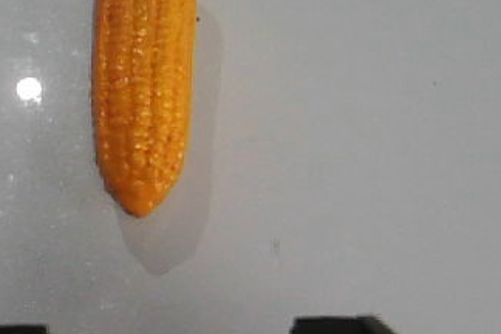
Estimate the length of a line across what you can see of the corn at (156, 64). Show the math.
Real size ≈ 4.0 cm
Endpoints: (94, 61), (191, 67)
Size in the image = √((191 - 94)² + (67 - 61)²) = 97 px
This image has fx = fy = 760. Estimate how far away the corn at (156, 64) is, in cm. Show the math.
Depth = focal length × real size / size in the image = 760 × 4.0 / 97 = 31.3 cm
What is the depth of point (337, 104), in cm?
33.8
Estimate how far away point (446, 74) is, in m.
0.343
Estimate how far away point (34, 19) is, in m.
0.362
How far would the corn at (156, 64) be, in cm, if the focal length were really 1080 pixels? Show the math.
Depth = focal length × real size / size in the image = 1080 × 4.0 / 97 = 44.5 cm
